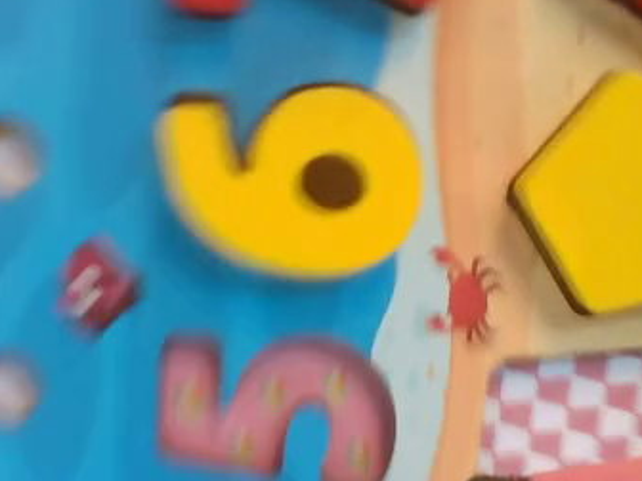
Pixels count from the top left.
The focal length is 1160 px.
**Please determine how far apart the surface at (x=14, y=130) and the surface at (x=342, y=430) are. [inches] Tell me briefly.**
My estimate is 2.8 in.

**Give an estimate of the distance between the surface at (x=113, y=361) and the surface at (x=264, y=149). [inches] Tell me briefly.**
About 1.7 in.

**Straight-line distance, the surface at (x=42, y=37) to the surface at (x=295, y=451)? [inches] Tell me briefly.**
~3.0 in

**depth of the surface at (x=295, y=451)
[inches] Tell me briefly.**
Roughly 7.4 in from the viewpoint.

**Guess how far the surface at (x=14, y=130) is from the lens. [inches] Tell me briefly.**
About 7.1 in.

**Estimate the distance between the camera and the surface at (x=342, y=430). [inches] Tell me briefly.**
I'd say 7.4 in.

**what depth is the surface at (x=253, y=111) at
[inches] Tell me briefly.**
Looks like 6.9 in.

